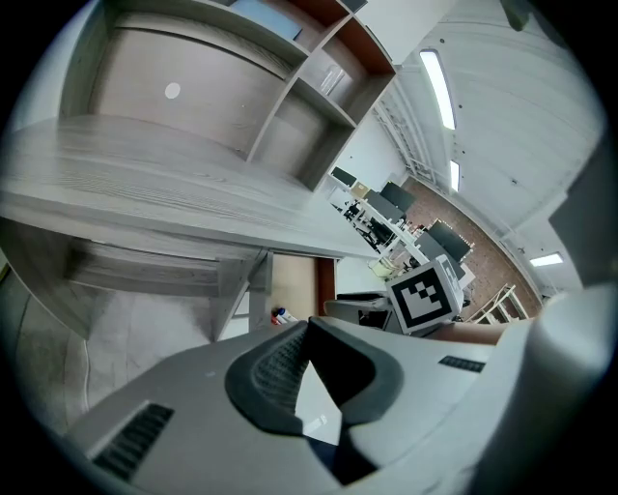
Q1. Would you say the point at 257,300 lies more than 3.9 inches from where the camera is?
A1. yep

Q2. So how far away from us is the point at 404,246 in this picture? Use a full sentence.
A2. The camera depth at the point at 404,246 is 81.0 inches.

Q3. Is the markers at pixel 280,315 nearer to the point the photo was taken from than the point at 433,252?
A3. yep

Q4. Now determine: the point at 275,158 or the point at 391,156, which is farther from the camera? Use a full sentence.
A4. Of the point at 275,158 and the point at 391,156, the one sitting further away is the point at 391,156.

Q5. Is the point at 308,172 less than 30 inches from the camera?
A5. yep

